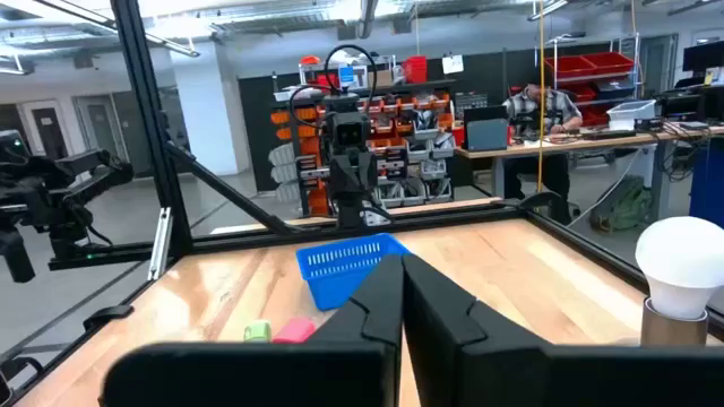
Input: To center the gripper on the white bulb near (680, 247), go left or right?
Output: Right.
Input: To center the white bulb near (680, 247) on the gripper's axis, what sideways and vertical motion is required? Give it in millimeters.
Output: Right by 217 mm, down by 65 mm.
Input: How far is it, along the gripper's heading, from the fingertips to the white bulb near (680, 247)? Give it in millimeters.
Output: Approx. 140 mm.
